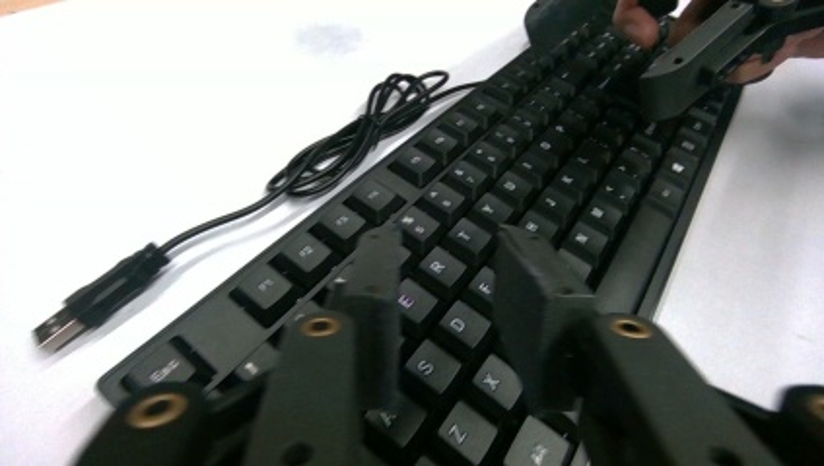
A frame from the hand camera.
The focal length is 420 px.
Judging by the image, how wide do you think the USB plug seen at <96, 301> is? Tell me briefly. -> 0.5 in
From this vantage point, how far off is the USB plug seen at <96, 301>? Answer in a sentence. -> The USB plug seen at <96, 301> sits about 5.6 in away.
